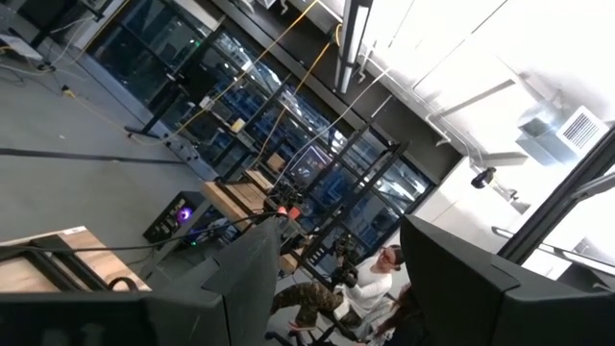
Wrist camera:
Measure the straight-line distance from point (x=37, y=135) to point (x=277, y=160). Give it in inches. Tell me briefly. A straight line from point (x=37, y=135) to point (x=277, y=160) would be 84.7 inches long.
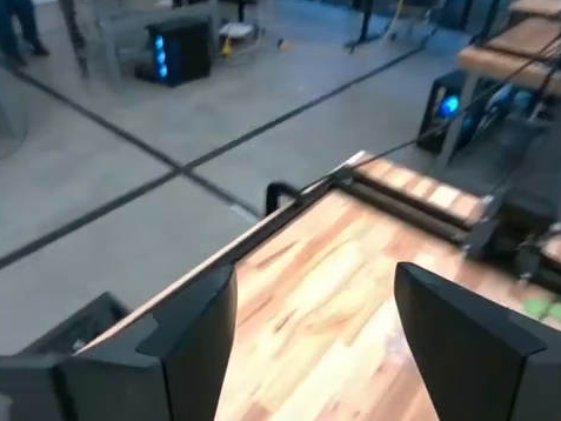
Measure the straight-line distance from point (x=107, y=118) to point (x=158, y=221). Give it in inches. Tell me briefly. A straight line from point (x=107, y=118) to point (x=158, y=221) would be 52.9 inches long.
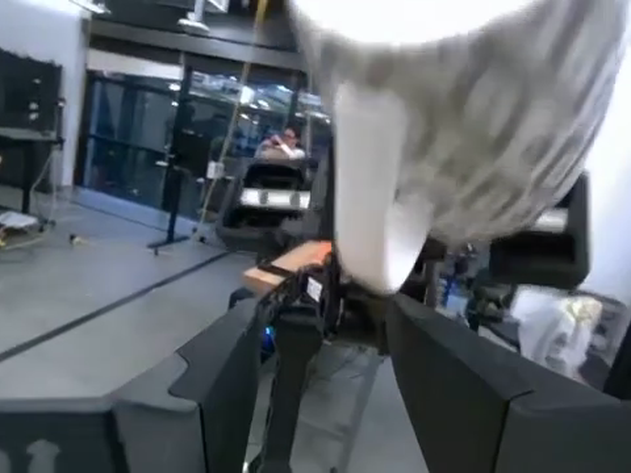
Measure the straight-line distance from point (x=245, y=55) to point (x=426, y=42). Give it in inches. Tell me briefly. A straight line from point (x=245, y=55) to point (x=426, y=42) would be 189.2 inches long.
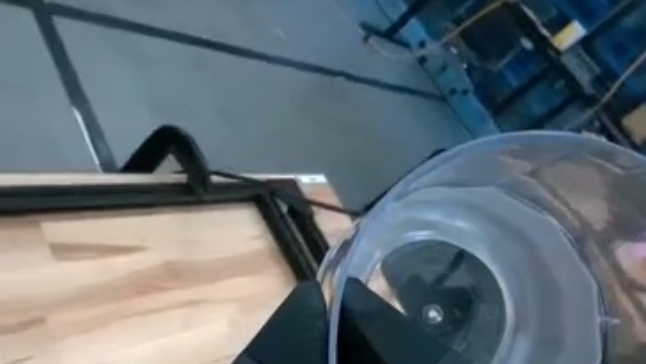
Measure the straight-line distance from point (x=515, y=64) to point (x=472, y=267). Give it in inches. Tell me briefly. A straight line from point (x=515, y=64) to point (x=472, y=267) would be 180.6 inches long.
